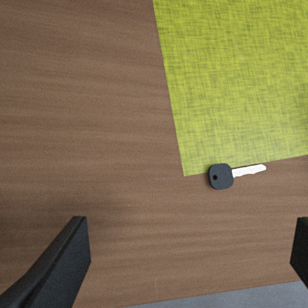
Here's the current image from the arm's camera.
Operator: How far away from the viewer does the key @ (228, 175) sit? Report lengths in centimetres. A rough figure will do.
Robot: roughly 17 cm
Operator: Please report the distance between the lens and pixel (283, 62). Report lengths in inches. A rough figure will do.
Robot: roughly 8 in
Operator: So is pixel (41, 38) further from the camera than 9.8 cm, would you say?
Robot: yes
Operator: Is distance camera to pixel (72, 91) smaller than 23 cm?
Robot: yes
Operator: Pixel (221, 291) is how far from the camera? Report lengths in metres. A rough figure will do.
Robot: roughly 0.16 m
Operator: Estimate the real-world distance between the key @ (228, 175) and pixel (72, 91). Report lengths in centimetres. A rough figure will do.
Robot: roughly 13 cm
